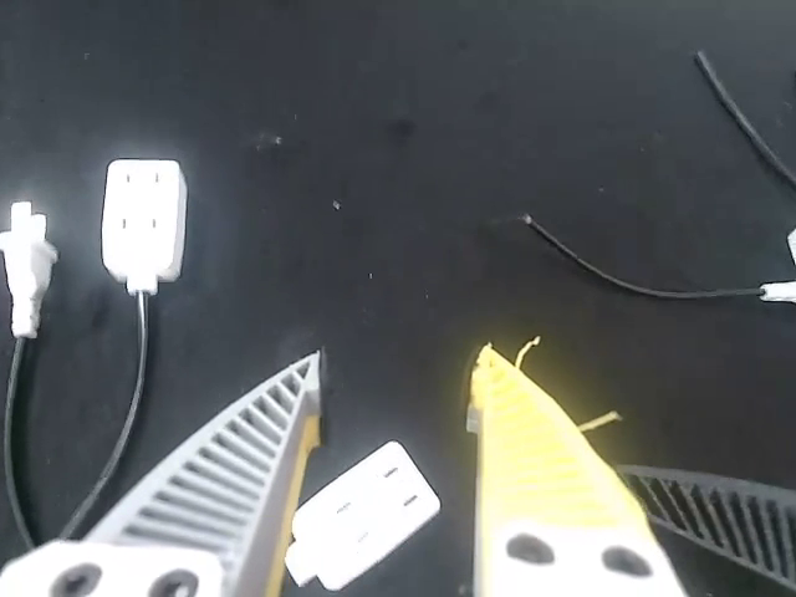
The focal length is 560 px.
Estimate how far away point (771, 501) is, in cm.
12.5
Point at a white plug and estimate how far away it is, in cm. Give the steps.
Pixel: (144, 189)
Edges: (141, 292), (146, 161)
Span in pixels = √((146 - 141)² + (292 - 161)²) = 131 px
Actual span ≈ 6.2 cm
Distance from the camera = focal length × actual span / span in pixels = 560 × 6.2 / 131 = 26.5 cm
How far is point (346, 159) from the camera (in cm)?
30.3
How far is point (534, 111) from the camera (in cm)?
33.5
